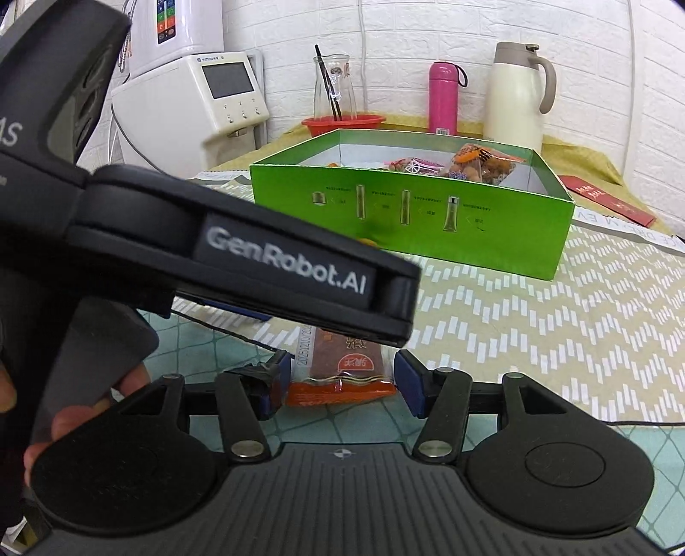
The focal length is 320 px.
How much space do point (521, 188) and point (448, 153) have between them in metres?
0.111

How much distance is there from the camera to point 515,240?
215 mm

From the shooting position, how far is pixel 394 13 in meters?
0.546

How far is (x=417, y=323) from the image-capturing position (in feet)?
0.639

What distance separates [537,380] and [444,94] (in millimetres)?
613

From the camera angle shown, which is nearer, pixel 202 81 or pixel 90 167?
pixel 202 81

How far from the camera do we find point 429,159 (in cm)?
40.1

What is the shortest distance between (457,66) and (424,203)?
53.7 cm

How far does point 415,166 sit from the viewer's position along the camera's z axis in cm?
31.8

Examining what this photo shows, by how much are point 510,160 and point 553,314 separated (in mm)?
155

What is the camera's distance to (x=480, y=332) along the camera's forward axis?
18.4 centimetres

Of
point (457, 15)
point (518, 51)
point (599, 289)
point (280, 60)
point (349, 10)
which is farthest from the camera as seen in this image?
point (280, 60)

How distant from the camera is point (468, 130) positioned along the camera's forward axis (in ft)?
2.086

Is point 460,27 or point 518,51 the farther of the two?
point 460,27

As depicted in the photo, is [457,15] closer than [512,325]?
No

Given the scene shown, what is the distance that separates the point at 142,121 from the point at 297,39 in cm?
48.0

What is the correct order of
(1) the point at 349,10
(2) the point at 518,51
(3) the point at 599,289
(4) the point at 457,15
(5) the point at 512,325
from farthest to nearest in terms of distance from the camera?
(1) the point at 349,10
(4) the point at 457,15
(2) the point at 518,51
(3) the point at 599,289
(5) the point at 512,325

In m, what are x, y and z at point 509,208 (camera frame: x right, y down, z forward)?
(0.119, -0.051, 0.204)

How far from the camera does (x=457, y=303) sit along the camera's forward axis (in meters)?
0.207

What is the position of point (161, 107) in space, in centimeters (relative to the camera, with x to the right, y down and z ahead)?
(-46.8, -44.1, 63.7)

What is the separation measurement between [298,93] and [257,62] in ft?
0.525

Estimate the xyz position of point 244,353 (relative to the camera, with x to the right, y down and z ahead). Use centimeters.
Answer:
(-5.9, 4.5, 18.1)

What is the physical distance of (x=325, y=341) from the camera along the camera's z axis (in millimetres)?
176
